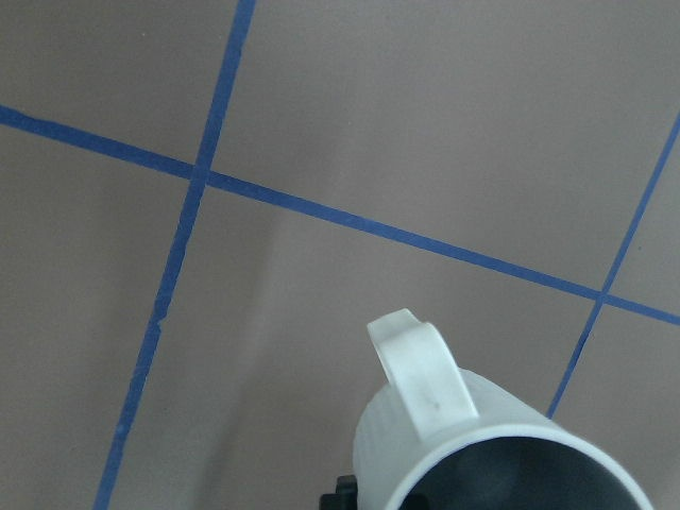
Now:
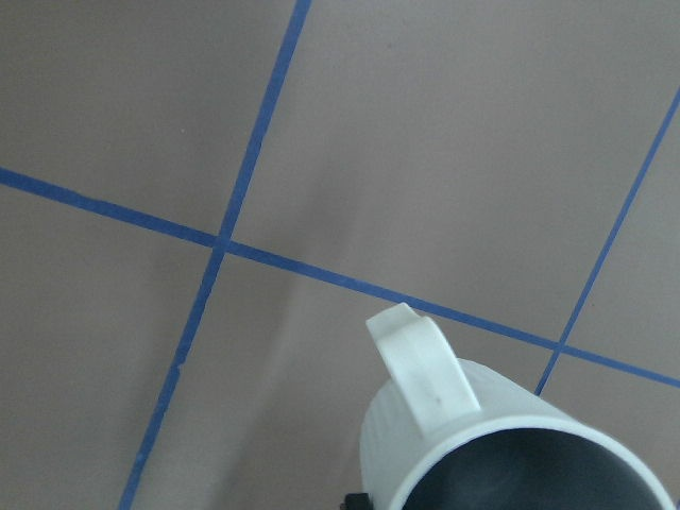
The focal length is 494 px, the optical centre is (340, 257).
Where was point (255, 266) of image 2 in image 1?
[242, 201]
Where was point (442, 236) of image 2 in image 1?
[462, 165]
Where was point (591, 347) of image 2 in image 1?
[638, 298]
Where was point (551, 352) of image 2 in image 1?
[593, 302]
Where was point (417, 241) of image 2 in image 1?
[432, 171]
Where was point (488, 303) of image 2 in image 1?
[518, 246]
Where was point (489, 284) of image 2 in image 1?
[519, 223]
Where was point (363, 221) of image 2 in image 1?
[368, 147]
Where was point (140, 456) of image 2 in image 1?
[121, 427]
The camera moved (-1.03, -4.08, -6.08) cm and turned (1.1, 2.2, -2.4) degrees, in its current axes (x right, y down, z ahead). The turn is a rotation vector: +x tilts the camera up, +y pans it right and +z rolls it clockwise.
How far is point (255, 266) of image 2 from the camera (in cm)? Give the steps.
Match in image 1: (242, 201)
Lens distortion: small
With the camera's turn undone = (242, 201) rotated by (-1.1, -2.2, 2.4) degrees = (225, 206)
Parallax in y = 206 - 266 = -60 px
Pixels from centre = 206 - 257 = -51 px
Depth = (focal length * move down - pixels from centre * move ahead) / parallax = (494 * (-4.08) - (-51) * (-6.08)) / (-60) = (-2015.52 - 310.08) / (-60) = -2325.6 / (-60) = 38.8 cm
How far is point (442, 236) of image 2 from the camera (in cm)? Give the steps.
Match in image 1: (462, 165)
Lens distortion: small
With the camera's turn undone = (462, 165) rotated by (-1.1, -2.2, 2.4) degrees = (445, 180)
Parallax in y = 180 - 236 = -56 px
Pixels from centre = 180 - 257 = -77 px
Depth = (focal length * move down - pixels from centre * move ahead) / parallax = (494 * (-4.08) - (-77) * (-6.08)) / (-56) = (-2015.52 - 468.16) / (-56) = -2483.68 / (-56) = 44.4 cm
